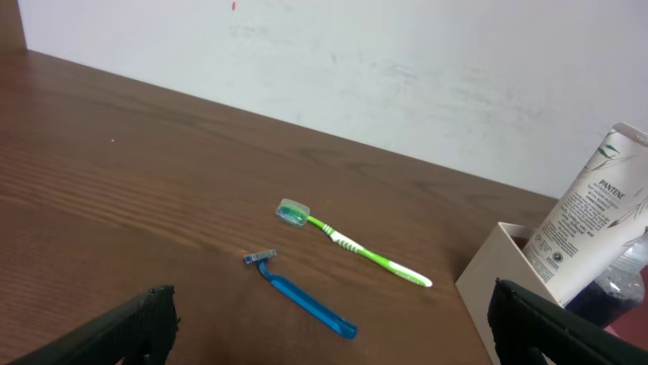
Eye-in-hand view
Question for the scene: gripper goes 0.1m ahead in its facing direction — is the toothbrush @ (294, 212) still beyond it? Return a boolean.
true
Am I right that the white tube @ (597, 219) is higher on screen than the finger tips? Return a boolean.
true
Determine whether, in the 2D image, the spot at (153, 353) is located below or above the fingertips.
below
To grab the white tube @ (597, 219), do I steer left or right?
right
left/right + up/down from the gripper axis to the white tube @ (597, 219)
0.198m to the right, then 0.055m down
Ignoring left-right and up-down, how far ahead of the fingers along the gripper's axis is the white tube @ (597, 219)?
approx. 0.130m
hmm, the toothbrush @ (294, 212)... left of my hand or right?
left
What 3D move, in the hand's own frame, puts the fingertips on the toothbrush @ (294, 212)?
0.036m to the left, then 0.123m down, then 0.252m forward
